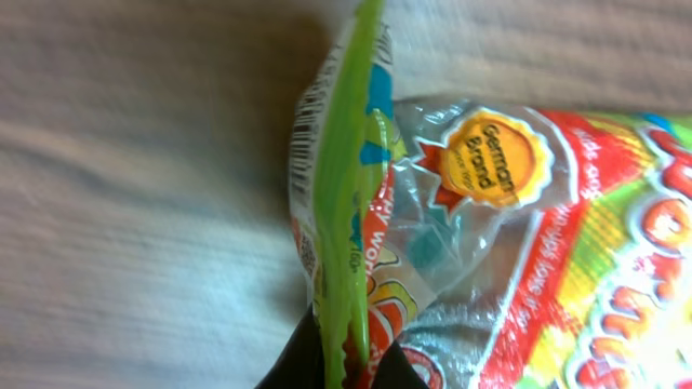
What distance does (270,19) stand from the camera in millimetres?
88

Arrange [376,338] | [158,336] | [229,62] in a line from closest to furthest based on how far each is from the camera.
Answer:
[376,338]
[229,62]
[158,336]

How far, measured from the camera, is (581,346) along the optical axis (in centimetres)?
14.3

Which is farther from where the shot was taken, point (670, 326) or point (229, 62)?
point (670, 326)

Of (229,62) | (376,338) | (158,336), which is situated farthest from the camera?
(158,336)

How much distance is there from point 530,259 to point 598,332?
0.160 feet

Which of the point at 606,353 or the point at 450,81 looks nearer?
the point at 450,81

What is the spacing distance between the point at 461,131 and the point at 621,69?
0.163ft

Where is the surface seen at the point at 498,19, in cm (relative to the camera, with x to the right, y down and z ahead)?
(4.2, -4.7, 9.5)

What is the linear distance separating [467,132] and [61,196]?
121 mm

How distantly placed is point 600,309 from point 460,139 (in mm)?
95

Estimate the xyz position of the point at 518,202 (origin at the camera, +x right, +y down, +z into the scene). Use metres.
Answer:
(0.061, 0.003, 0.121)

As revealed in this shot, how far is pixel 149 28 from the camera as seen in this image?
86mm

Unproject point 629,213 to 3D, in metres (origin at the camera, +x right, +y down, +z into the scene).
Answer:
(0.104, 0.007, 0.126)

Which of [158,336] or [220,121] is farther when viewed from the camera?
[158,336]

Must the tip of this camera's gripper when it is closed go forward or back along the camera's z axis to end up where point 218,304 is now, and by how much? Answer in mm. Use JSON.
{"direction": "forward", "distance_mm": 22}

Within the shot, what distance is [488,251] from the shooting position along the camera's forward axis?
0.13 meters

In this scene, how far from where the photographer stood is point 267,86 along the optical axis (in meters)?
0.09

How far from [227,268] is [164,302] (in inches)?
0.95

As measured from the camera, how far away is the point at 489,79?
0.10 meters

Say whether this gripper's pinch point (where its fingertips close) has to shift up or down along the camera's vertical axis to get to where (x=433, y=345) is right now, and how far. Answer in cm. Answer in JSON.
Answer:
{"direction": "down", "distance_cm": 2.3}

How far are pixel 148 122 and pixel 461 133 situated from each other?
9.1cm

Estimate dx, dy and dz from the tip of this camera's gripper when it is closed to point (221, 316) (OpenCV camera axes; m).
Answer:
(-0.041, 0.007, 0.023)

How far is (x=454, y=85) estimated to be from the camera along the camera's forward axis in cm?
10.1

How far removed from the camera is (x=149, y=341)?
11.8 centimetres

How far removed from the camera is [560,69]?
0.10 meters

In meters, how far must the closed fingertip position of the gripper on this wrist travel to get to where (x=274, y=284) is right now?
0.03
